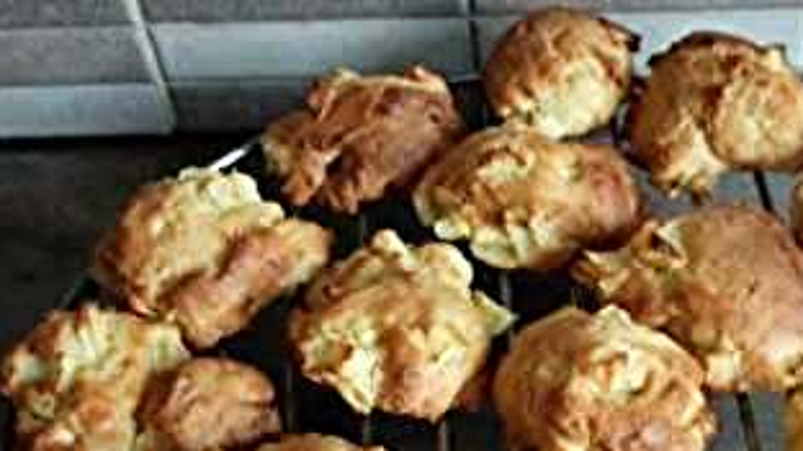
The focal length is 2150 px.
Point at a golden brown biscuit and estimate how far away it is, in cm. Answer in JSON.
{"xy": [122, 408], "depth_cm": 64.7}
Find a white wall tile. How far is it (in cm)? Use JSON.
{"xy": [688, 24], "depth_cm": 77.2}
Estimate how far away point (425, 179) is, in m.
0.70
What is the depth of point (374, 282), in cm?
66.0
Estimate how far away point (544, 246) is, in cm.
68.1
